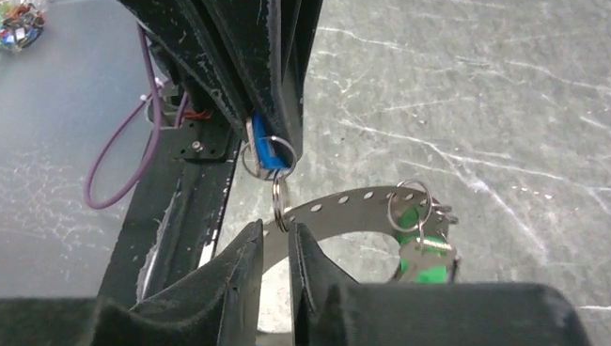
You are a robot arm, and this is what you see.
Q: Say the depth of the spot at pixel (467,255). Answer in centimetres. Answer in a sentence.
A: It's roughly 37.2 centimeters from the lens.
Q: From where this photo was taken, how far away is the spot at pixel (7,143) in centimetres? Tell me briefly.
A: 58.1 centimeters or so.
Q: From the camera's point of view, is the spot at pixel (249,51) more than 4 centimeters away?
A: Yes
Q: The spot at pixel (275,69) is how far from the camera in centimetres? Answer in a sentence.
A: It's 11.1 centimeters away.
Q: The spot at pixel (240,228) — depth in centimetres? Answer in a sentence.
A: I'd estimate 43.4 centimeters.
